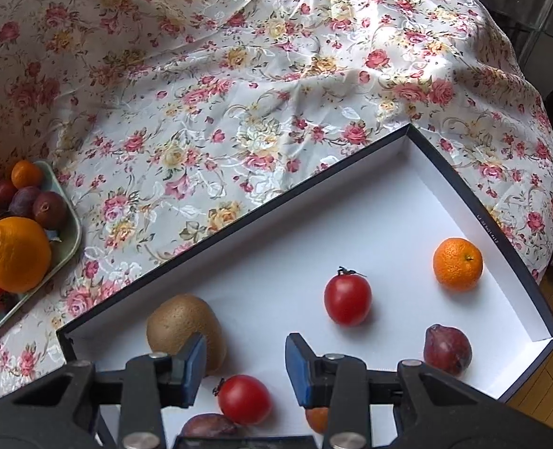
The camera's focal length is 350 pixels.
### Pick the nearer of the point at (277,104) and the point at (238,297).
Looks like the point at (238,297).

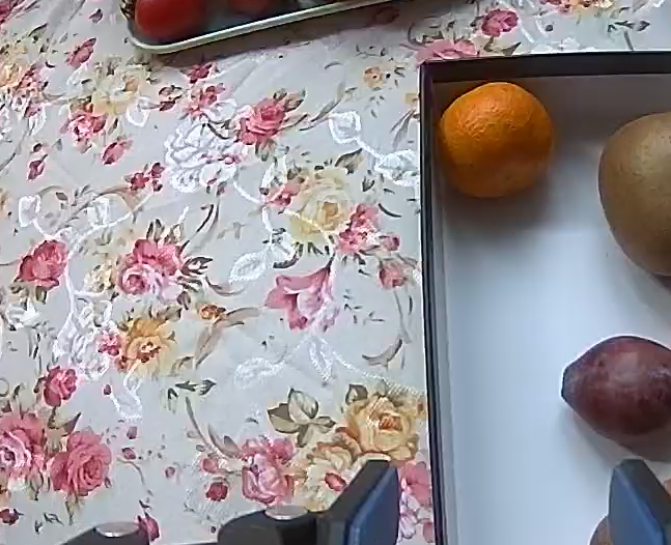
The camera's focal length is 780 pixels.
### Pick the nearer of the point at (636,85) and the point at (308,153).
Looks like the point at (636,85).

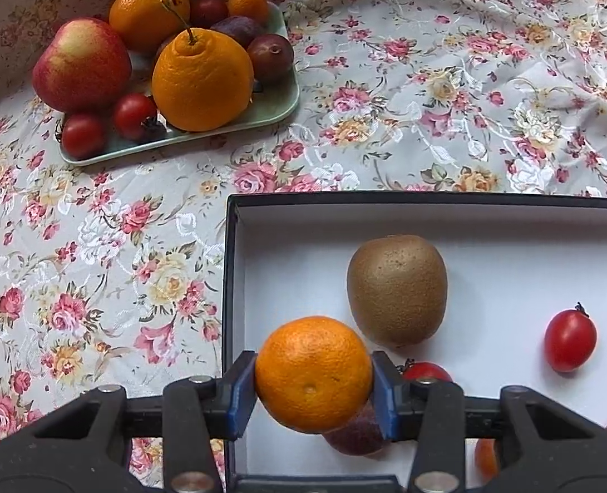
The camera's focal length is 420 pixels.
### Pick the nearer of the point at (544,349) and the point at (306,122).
Looks like the point at (544,349).

